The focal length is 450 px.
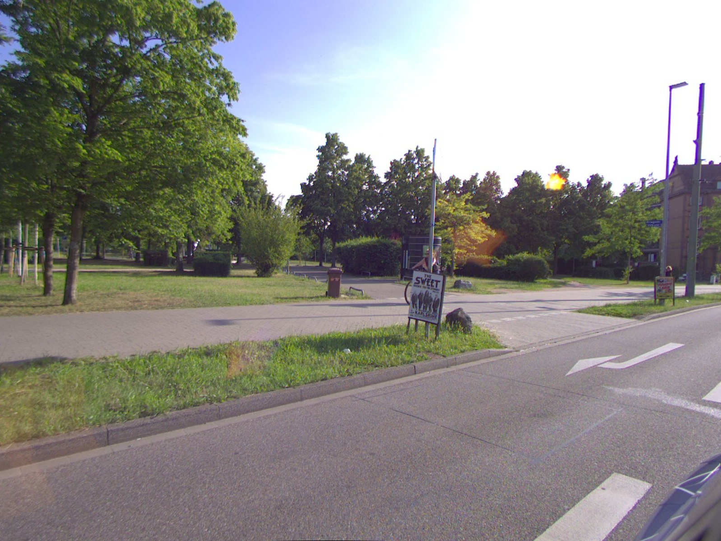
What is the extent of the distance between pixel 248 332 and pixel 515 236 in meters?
51.1

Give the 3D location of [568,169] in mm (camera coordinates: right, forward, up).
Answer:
(25358, 56522, 11934)

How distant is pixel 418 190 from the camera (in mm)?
48322

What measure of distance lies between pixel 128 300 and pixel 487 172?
49816 millimetres

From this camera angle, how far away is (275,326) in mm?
8366

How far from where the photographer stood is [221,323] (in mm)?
8333

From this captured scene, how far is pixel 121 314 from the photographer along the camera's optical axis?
28.0ft

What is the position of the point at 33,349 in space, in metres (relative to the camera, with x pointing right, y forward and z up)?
(-4.24, 5.53, -0.99)

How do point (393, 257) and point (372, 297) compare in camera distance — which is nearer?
point (372, 297)

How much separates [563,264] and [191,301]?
6699 centimetres

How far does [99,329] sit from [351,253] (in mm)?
28236

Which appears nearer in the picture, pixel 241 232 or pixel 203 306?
pixel 203 306

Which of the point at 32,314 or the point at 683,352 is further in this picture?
the point at 683,352

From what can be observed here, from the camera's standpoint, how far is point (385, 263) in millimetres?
32270

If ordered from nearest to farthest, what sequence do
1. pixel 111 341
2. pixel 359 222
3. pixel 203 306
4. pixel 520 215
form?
1. pixel 111 341
2. pixel 203 306
3. pixel 359 222
4. pixel 520 215

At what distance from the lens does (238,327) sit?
803cm

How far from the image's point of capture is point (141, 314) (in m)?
8.69

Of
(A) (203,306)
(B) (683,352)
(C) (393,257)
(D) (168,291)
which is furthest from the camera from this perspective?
(C) (393,257)

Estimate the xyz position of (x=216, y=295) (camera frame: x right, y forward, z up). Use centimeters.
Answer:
(-425, 1294, -71)

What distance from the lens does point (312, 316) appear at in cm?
983

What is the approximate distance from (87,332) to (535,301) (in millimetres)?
14389

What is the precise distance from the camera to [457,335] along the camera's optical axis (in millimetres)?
8779

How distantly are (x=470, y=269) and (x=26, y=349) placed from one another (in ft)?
131
